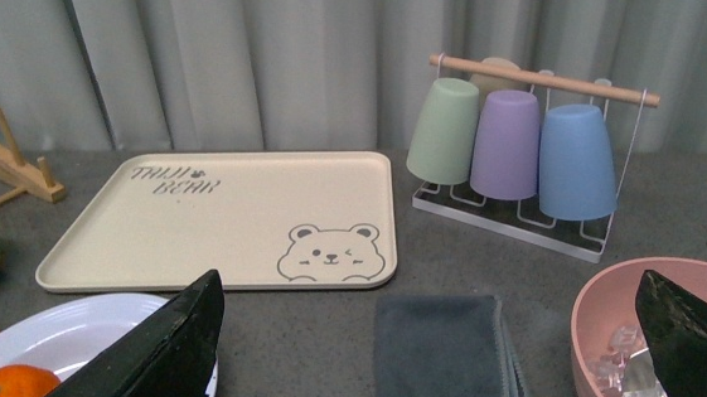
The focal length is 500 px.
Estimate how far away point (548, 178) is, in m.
0.528
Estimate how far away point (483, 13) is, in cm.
70.0
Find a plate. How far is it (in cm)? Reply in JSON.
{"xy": [63, 329], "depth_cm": 43.4}
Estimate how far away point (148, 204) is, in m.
0.650
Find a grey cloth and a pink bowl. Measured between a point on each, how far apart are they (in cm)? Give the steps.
Grey cloth: pixel (444, 357), depth: about 43.2 cm
Pink bowl: pixel (605, 354), depth: about 40.2 cm
Difference in the image plane: about 12.7 cm
Depth difference = 43.2 - 40.2 = 3.0 cm
Total distance = sqrt(difference in the image plane^2 + depth difference^2) = sqrt(12.7^2 + 3.0^2) = 13.0 cm
